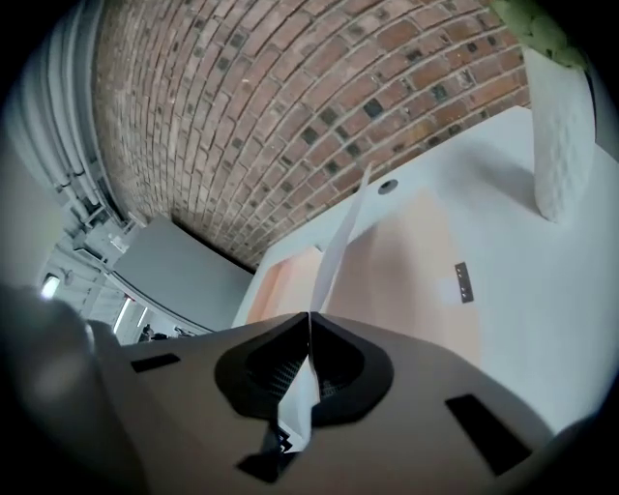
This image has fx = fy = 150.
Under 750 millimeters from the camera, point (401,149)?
yes
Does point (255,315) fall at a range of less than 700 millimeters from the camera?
yes
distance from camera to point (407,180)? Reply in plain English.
About 307 millimeters.
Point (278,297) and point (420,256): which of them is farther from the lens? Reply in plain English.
That would be point (278,297).
